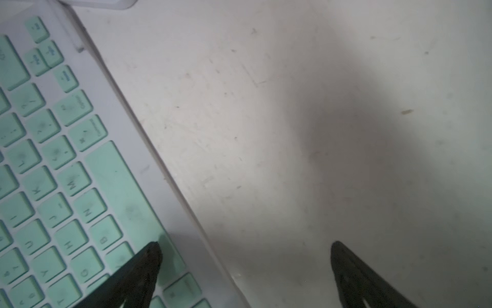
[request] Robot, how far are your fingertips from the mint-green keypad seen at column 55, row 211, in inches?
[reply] About 4.4 inches.
